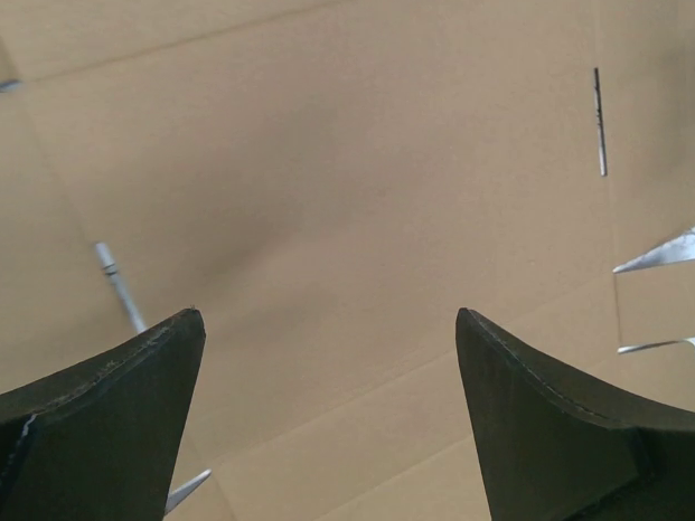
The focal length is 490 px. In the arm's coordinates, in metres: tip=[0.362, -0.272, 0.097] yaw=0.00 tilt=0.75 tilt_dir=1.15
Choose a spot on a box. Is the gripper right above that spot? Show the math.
Box: at (355, 158)
Spot straight below the gripper: (271, 268)
Error right in the picture ≈ 0.039 m
Error up in the picture ≈ 0.049 m
Picture right, in the arm's axes = (cos(yaw), sin(yaw)) = (cos(0.00), sin(0.00)) = (1.000, 0.000)
Picture up, in the arm's axes = (-sin(yaw), cos(yaw)) = (0.000, 1.000)
Move = error right * picture right + error up * picture up = 0.039 * (1.000, 0.000) + 0.049 * (0.000, 1.000) = (0.039, 0.049) m
New position = tip + move = (0.362, -0.272) + (0.039, 0.049) = (0.401, -0.223) m
Length of the move = sqrt(0.039^2 + 0.049^2) = 0.063 m
Lined up (within 0.02 m)? 0.063 >= 0.02, so no
